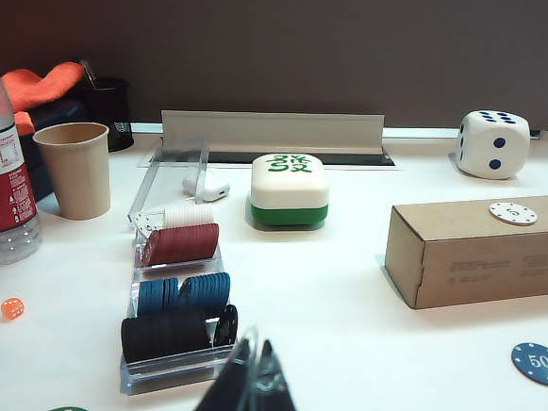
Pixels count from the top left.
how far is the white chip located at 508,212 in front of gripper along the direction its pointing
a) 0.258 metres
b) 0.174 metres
a
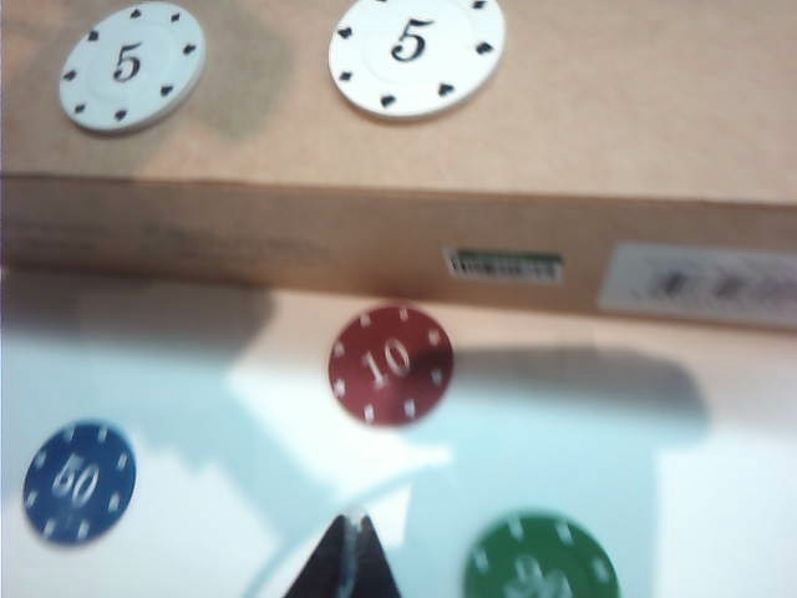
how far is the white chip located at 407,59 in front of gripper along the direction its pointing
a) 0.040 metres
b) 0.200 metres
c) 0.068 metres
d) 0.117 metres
c
